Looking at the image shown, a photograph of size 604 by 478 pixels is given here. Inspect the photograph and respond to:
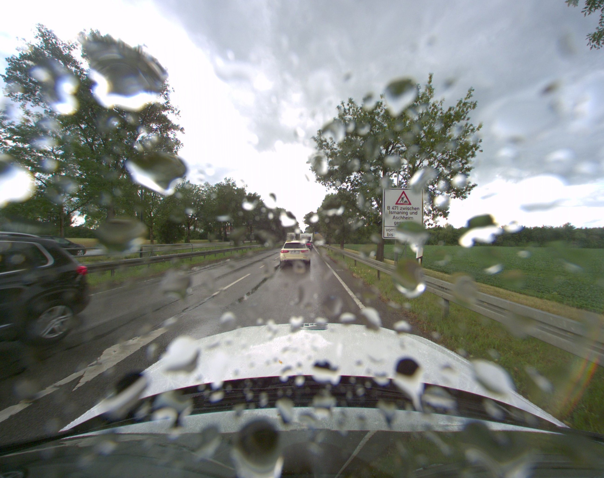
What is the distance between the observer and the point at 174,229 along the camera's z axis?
42.4 meters

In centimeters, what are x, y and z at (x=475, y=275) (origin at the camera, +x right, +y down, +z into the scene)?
(1230, 273, 1640)

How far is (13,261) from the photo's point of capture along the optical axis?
3.44 metres

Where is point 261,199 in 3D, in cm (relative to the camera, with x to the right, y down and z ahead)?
(-1180, -995, 5971)

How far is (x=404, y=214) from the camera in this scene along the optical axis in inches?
439

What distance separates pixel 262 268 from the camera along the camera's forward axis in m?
12.0

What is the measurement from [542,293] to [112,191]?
35.1 metres

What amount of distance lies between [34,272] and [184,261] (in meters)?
12.1

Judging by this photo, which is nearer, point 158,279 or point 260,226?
point 158,279

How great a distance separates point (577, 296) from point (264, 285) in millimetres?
14516

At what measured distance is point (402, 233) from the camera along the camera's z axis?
36.5ft

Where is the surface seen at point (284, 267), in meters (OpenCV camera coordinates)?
(-1.22, 1.65, 12.56)

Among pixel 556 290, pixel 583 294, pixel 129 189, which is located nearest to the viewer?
pixel 583 294

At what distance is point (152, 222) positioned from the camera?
3604 centimetres

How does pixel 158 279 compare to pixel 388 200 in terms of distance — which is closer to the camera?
pixel 158 279

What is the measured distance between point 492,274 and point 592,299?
23.1 ft

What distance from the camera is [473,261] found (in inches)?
1068

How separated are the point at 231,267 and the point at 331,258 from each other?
7.72 metres

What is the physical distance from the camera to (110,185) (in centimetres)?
2319

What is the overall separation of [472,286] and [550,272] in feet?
44.7

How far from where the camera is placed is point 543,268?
20.6 m

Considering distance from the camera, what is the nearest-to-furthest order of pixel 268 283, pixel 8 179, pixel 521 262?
pixel 268 283
pixel 8 179
pixel 521 262

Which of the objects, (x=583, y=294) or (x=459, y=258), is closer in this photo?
(x=583, y=294)
